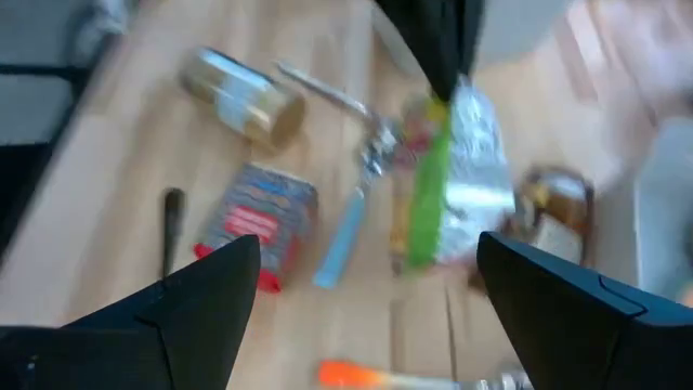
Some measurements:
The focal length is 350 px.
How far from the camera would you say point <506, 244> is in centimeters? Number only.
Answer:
10.1
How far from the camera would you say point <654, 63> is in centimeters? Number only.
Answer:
38.8
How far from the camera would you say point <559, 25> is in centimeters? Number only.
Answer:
41.9
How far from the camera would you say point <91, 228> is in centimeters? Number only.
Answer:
30.2
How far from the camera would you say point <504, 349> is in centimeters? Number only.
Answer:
25.4
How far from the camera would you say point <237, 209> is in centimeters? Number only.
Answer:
26.0
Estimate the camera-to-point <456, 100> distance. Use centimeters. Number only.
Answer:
16.7
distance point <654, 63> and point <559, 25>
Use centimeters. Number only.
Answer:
10.9
